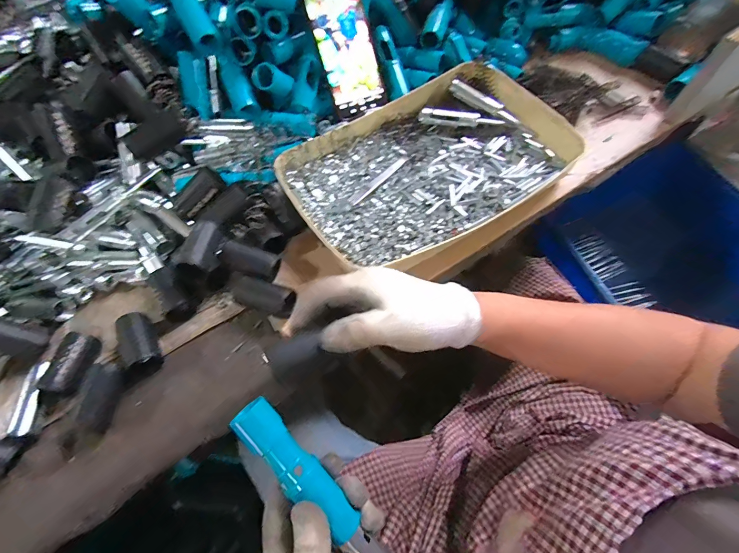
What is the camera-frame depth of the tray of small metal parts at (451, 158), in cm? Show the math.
Edges: (301, 260), (570, 127)
Actual span across the line of sight ≈ 38.1 cm
Apparent span = √((570 − 301)² + (260 − 127)²) = 300 px
Focal length ≈ 340 px
Distance from the camera = focal length × actual span ÷ apparent span = 340 × 38.1 ÷ 300 = 43.2 cm
